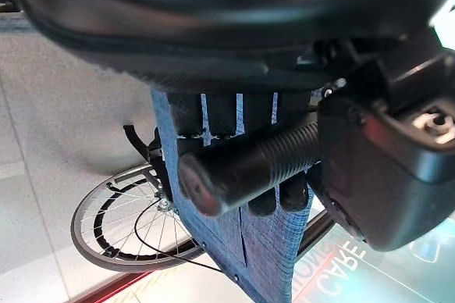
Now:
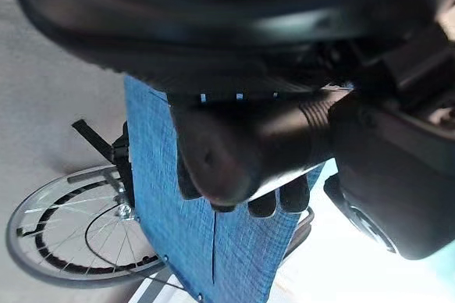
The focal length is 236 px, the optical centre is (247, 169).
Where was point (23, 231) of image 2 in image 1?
[84, 226]
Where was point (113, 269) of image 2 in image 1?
[158, 255]
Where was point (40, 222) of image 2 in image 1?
[97, 218]
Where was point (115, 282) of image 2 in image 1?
[161, 266]
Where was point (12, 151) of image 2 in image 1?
[67, 157]
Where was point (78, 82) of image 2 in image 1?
[115, 92]
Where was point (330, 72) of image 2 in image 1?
on the gripper
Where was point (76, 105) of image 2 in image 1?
[116, 112]
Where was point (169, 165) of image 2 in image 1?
hidden
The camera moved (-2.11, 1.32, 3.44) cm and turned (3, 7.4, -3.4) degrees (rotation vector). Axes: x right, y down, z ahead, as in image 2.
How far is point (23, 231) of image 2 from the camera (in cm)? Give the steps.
In image 1: (84, 226)
Lens distortion: small
Corrected for the turn = (84, 226) rotated by (-3, -7.4, 3.4) degrees = (27, 234)
Disparity in x = 27 - 23 = 4 px, too small to triangulate
Depth ≈ 57.0 cm
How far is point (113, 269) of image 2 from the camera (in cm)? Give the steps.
In image 1: (158, 255)
Lens distortion: small
Corrected for the turn = (158, 255) rotated by (-3, -7.4, 3.4) degrees = (113, 268)
Disparity in y = 268 - 269 = -1 px, too small to triangulate
Depth ≈ 52.4 cm
